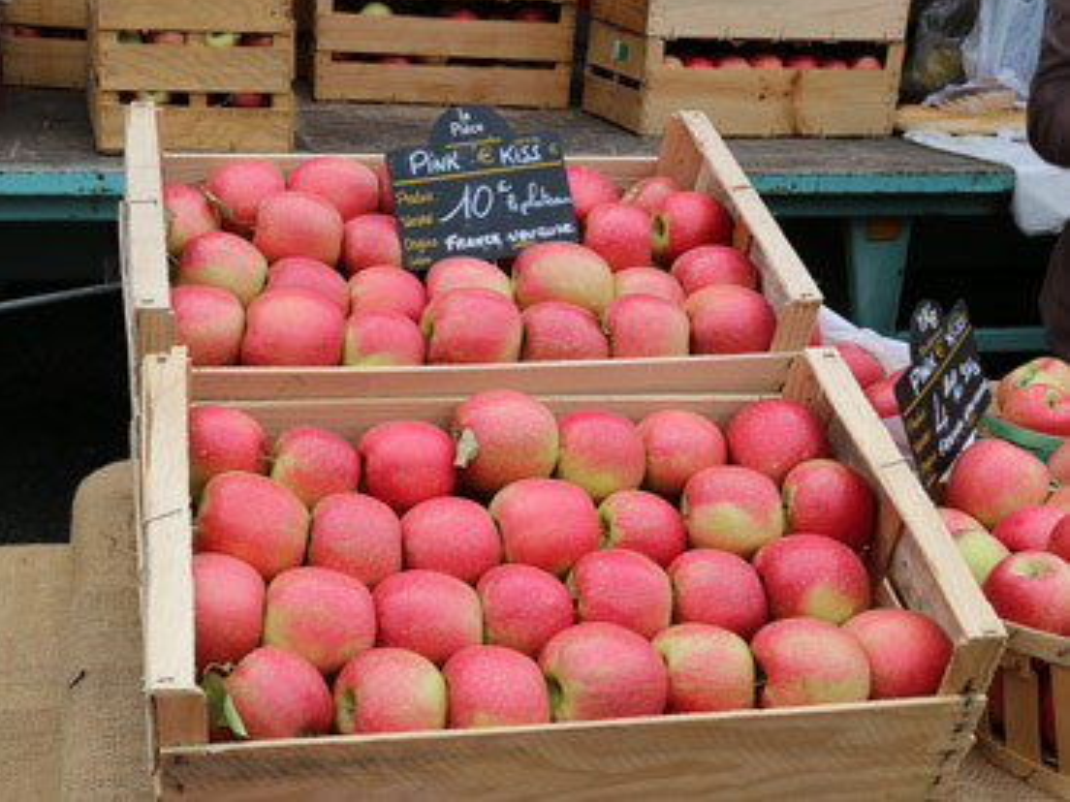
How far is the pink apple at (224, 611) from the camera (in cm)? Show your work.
Endpoints: (218, 554), (223, 664)
Actual span ≈ 10.2 cm
Apparent span = √((223 - 218)² + (664 - 554)²) = 110 px
Focal length ≈ 1310 px
Depth = focal length · actual span / apparent span = 1310 · 10.2 / 110 = 121.5 cm
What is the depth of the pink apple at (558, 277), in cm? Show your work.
Endpoints: (514, 277), (613, 277)
Actual span ≈ 13.4 cm
Apparent span = 613 - 514 = 99 px
Depth = focal length · actual span / apparent span = 1310 · 13.4 / 99 = 177.3 cm
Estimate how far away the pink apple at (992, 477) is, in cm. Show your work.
Endpoints: (960, 456), (1041, 502)
Actual span ≈ 11.2 cm
Apparent span = √((1041 - 960)² + (502 - 456)²) = 93 px
Depth = focal length · actual span / apparent span = 1310 · 11.2 / 93 = 157.8 cm
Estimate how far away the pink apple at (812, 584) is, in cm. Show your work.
Endpoints: (760, 579), (869, 579)
Actual span ≈ 11.2 cm
Apparent span = 869 - 760 = 109 px
Depth = focal length · actual span / apparent span = 1310 · 11.2 / 109 = 134.6 cm
